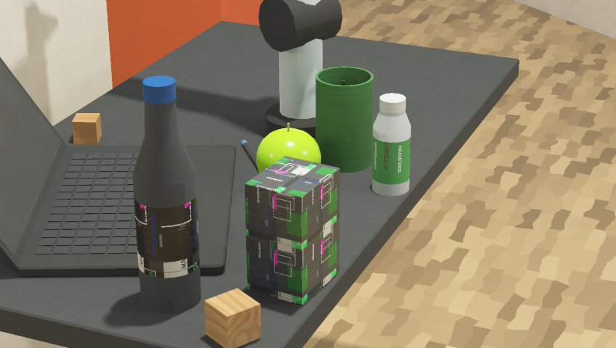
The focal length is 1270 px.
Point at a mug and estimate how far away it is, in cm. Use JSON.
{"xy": [344, 117], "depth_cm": 151.4}
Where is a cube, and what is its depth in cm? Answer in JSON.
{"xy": [232, 319], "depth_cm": 117.0}
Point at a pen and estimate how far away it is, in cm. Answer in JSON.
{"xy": [249, 151], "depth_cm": 158.8}
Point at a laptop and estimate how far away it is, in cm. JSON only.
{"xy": [88, 197], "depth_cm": 145.6}
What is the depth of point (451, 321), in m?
2.646
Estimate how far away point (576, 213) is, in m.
3.106
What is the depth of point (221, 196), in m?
1.458
